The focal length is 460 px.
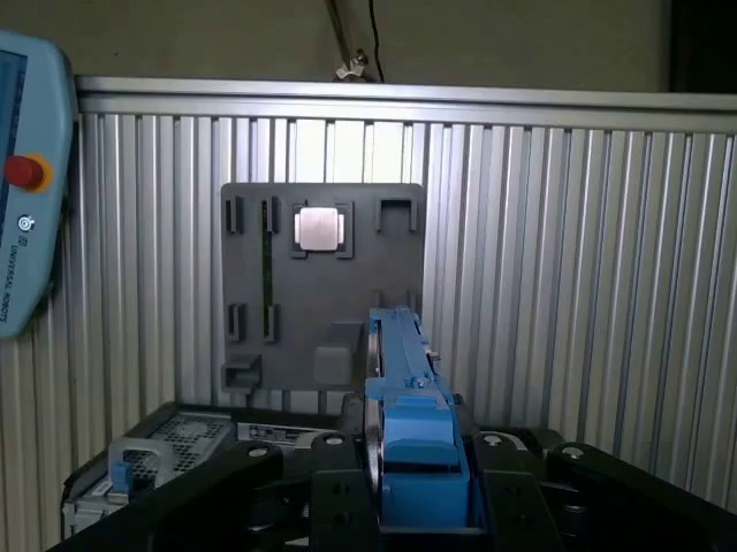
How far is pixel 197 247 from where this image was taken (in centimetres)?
47.8

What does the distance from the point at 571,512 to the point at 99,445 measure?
546mm

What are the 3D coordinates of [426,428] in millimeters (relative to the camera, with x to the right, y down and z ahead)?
(15, 37, 116)

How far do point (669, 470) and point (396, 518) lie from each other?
1.675 feet

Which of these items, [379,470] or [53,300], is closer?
[379,470]

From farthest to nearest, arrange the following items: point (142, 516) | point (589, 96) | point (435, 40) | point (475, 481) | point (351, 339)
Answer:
point (435, 40) → point (589, 96) → point (351, 339) → point (475, 481) → point (142, 516)

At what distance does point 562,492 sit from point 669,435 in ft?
1.559

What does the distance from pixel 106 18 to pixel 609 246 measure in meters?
1.468

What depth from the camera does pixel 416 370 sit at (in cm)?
15.9

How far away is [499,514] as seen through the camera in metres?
0.084

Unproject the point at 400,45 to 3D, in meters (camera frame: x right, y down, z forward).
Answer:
(0.083, -0.637, 1.218)

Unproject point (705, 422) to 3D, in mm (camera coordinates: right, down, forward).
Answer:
(356, 150, 477)

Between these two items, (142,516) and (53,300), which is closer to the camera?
(142,516)

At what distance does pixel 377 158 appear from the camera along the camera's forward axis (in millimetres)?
460

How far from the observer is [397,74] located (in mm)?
1223

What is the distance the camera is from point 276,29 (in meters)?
1.251

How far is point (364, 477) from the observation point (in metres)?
0.096

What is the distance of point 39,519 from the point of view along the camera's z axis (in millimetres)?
518

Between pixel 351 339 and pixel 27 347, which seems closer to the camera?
pixel 351 339

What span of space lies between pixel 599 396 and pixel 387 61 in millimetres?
1053

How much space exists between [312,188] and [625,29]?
1.200 metres

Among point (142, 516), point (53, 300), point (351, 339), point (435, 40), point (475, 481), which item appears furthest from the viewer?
point (435, 40)

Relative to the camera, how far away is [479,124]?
1.493 ft
